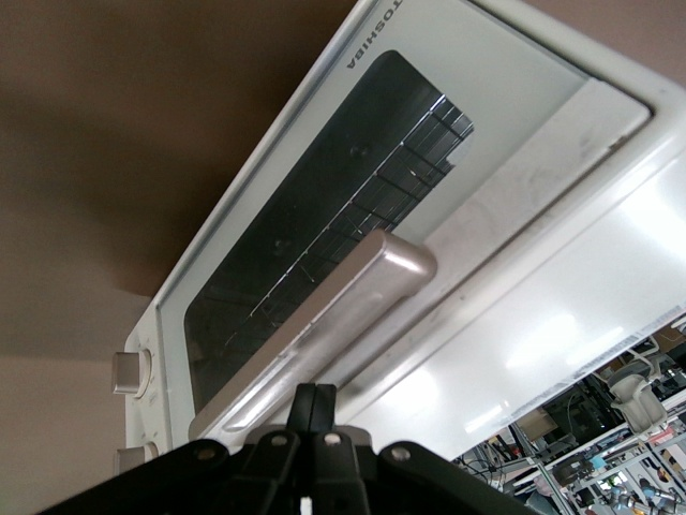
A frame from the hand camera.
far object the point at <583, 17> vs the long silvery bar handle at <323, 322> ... point at <583, 17>
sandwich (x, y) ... no sandwich visible
